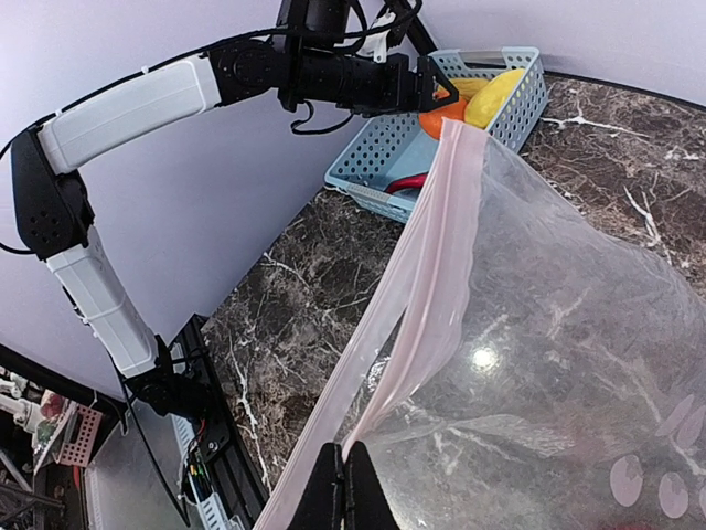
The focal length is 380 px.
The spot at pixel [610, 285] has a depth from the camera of 0.29 m.
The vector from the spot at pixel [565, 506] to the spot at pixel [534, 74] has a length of 0.48 m.
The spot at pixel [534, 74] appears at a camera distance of 0.40 m.
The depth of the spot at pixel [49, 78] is 0.41 m.
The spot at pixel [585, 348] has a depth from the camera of 0.28 m.
